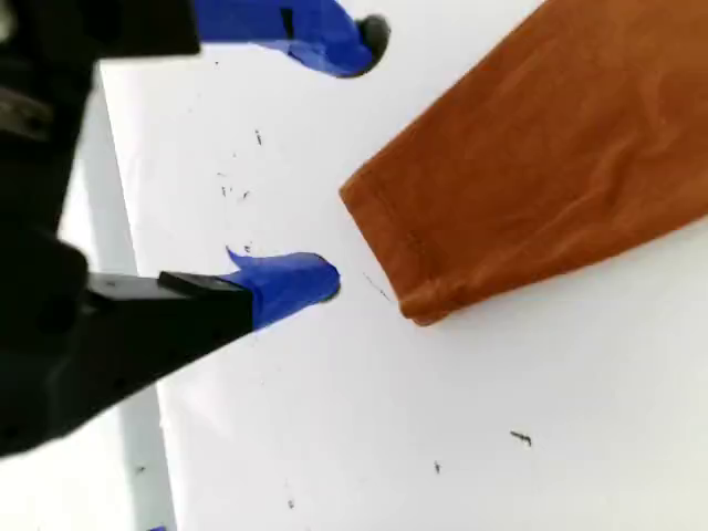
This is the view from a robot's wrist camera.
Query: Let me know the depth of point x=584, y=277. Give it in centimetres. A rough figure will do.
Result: 13
